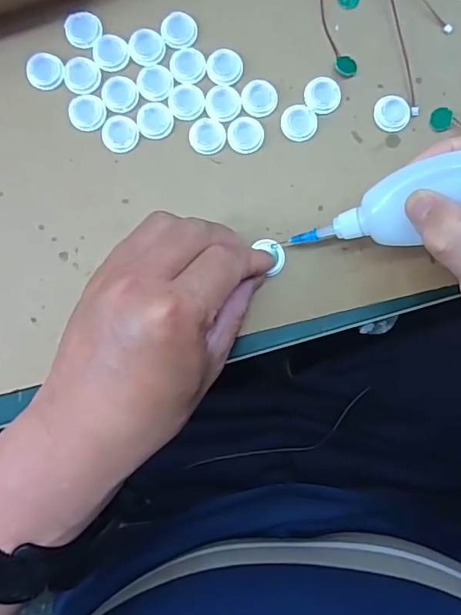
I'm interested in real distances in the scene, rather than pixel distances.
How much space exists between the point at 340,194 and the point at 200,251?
107mm

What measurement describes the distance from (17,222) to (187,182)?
0.109m

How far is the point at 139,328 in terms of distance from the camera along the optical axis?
0.225 m

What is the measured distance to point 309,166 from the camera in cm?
29.9

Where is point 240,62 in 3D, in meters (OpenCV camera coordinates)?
(0.007, -0.157, 0.301)

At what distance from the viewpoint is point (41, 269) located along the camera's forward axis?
31.2 cm

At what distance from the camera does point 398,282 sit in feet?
0.948

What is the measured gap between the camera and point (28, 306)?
1.029ft

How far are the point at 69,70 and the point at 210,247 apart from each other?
0.161 meters

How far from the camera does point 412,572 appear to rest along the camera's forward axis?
11.39 inches

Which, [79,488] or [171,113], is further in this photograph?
[171,113]

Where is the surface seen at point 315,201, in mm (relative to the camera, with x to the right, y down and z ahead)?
(56, -69, 299)

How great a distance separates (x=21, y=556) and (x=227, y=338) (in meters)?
0.144

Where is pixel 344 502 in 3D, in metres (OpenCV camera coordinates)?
(0.088, 0.148, 0.361)

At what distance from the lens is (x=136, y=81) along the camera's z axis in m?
0.308

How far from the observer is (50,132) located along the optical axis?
1.032ft

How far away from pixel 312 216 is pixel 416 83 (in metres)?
0.111

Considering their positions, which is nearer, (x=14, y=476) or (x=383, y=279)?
(x=14, y=476)

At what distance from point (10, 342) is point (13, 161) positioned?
0.374 feet

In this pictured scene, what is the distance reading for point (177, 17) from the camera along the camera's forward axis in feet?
0.998

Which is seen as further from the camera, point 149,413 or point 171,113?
point 171,113
